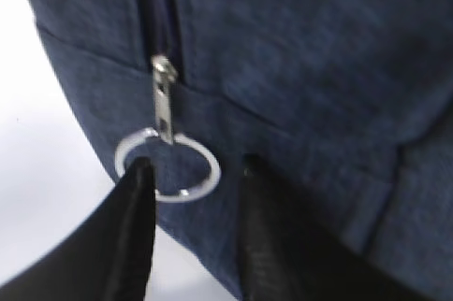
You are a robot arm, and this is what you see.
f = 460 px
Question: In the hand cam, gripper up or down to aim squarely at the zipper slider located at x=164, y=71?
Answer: up

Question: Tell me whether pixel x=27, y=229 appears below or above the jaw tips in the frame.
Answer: below

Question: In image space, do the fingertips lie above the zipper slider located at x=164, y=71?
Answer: no

